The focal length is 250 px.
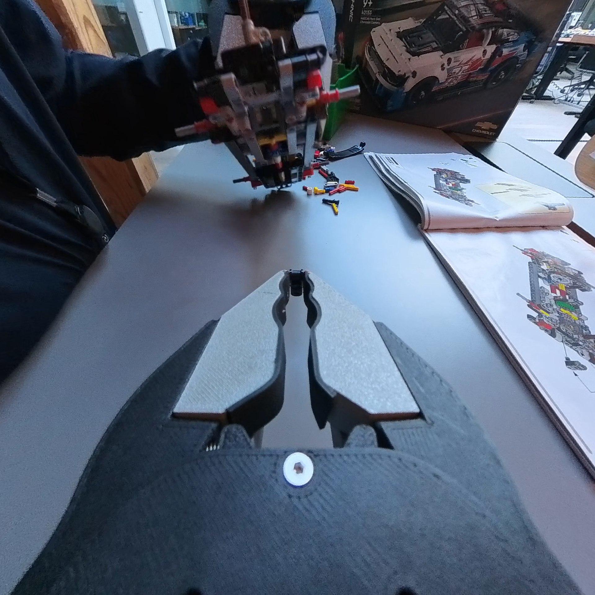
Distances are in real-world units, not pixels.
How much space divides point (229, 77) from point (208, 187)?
27.4 centimetres

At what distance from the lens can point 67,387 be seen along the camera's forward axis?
7.00 inches

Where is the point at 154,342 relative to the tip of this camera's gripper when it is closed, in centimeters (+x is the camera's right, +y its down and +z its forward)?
(-11.6, 5.1, 5.1)

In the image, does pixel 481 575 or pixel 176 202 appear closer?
pixel 481 575

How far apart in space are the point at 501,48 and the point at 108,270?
2.575 ft

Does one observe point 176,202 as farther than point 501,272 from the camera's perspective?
Yes

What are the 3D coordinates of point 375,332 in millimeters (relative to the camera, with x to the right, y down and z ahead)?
(28, 13, 90)

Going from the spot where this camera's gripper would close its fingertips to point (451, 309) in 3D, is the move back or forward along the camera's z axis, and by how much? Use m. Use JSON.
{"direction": "forward", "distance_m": 0.083}

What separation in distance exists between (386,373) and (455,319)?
0.193 m

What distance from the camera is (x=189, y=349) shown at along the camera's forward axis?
8.3 cm

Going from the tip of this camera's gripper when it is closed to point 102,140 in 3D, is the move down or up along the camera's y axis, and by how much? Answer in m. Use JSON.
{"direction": "up", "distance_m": 0.196}

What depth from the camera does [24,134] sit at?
20.3cm

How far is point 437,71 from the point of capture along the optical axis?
556 millimetres

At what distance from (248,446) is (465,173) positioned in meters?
0.529

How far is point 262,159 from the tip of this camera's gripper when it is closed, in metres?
0.150

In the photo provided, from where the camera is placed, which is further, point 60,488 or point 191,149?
point 191,149

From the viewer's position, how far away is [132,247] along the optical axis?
0.283 meters

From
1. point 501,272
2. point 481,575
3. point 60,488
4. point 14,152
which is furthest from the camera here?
point 501,272

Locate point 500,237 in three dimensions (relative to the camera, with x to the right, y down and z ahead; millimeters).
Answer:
(248, -74, 306)

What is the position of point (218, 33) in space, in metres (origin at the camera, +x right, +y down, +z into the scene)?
(-0.064, -0.216, 0.204)

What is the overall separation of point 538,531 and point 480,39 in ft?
2.526

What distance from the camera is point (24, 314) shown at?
18.9cm

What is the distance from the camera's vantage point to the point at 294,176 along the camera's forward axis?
329mm

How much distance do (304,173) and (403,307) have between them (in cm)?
21.8

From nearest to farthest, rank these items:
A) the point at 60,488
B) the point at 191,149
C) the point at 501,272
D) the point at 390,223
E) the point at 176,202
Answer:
1. the point at 60,488
2. the point at 501,272
3. the point at 390,223
4. the point at 176,202
5. the point at 191,149

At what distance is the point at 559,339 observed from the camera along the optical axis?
210 mm

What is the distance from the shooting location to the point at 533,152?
52.4 centimetres
